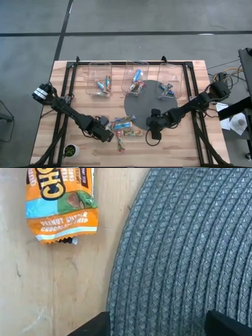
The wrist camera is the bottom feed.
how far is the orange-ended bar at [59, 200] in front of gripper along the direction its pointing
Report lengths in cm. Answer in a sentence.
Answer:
The fingertips would draw level with the orange-ended bar at [59, 200] after a forward move of 2.1 centimeters.
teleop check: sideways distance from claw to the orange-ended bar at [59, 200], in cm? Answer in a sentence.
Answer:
For the fingers to line up with the orange-ended bar at [59, 200], the hand should shift 5.0 centimeters left.
